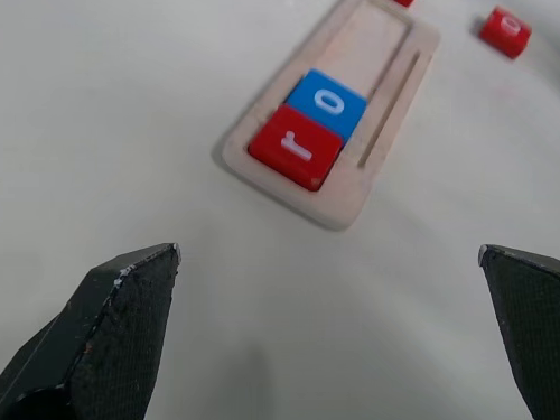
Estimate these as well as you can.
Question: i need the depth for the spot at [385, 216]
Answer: 18.0 cm

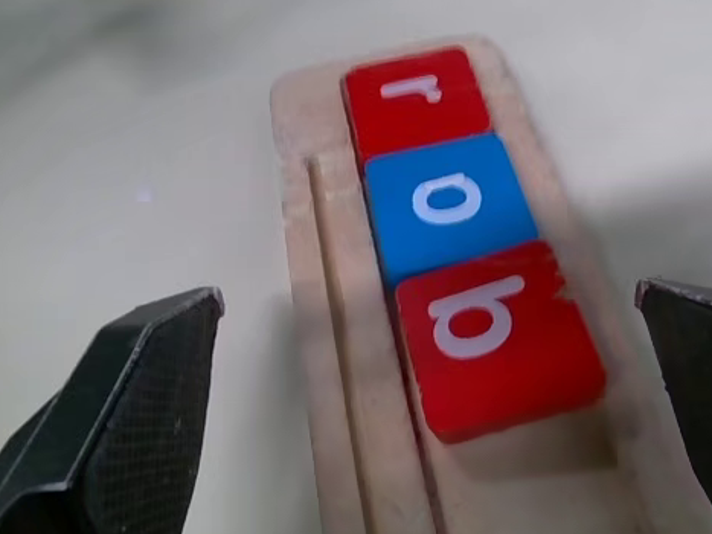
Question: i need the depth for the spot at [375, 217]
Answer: 12.6 cm

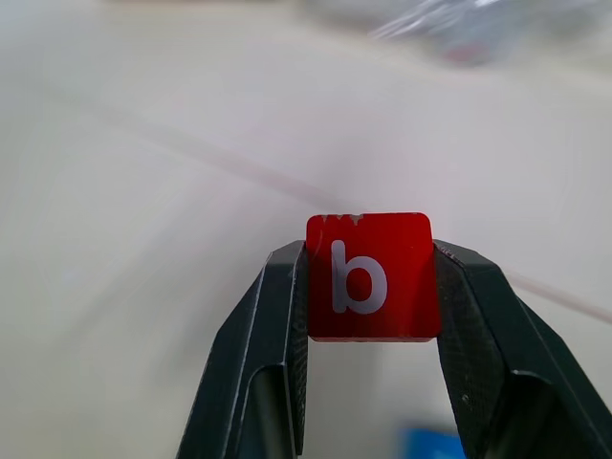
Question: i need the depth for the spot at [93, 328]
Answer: 15.2 cm

